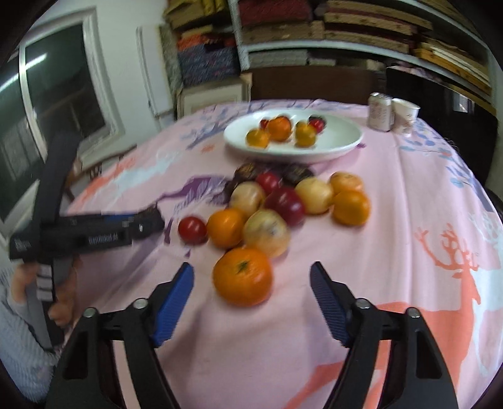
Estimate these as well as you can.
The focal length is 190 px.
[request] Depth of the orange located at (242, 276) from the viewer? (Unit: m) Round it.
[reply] Around 0.12 metres.
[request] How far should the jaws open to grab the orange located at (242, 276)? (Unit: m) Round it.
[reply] Around 0.04 metres.
